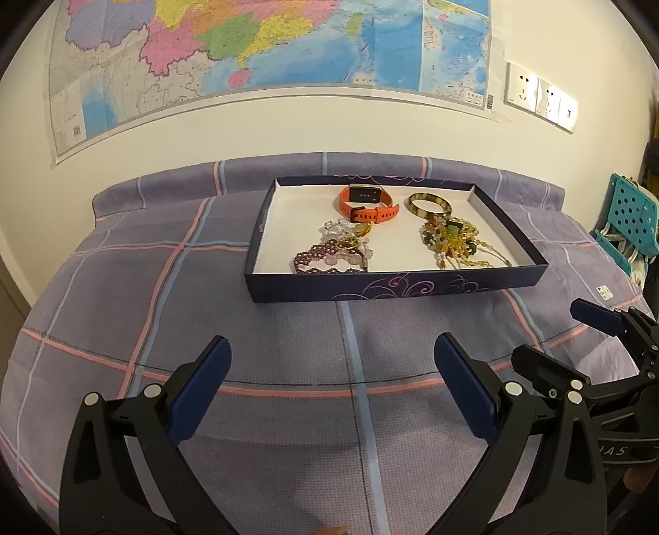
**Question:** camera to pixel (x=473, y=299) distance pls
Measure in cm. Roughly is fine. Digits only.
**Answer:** 20

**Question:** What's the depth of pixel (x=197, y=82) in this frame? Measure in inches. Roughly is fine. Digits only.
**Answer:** 11

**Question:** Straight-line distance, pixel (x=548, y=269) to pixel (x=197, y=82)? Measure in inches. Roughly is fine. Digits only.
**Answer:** 22

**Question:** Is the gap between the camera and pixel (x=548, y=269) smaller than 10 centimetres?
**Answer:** no

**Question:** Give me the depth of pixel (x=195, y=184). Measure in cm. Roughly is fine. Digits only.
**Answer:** 36

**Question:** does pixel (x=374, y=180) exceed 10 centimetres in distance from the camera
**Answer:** yes

